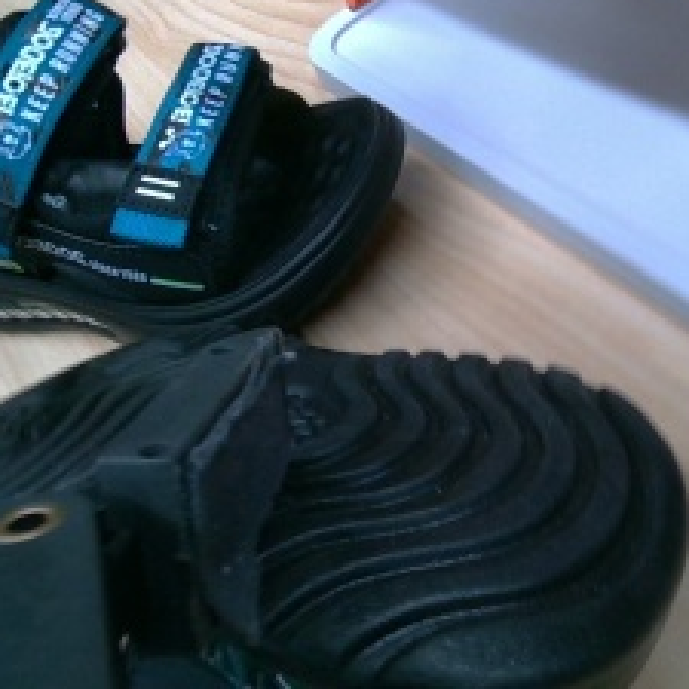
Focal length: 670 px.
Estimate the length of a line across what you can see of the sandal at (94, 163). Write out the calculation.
Physical size: about 9.4 cm
Edges: (81, 322), (107, 11)
Size in pixels = sqrt((107 - 81)^2 + (322 - 11)^2) = 312 px
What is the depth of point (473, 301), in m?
0.202
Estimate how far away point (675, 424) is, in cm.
17.0
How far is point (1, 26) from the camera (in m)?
0.178
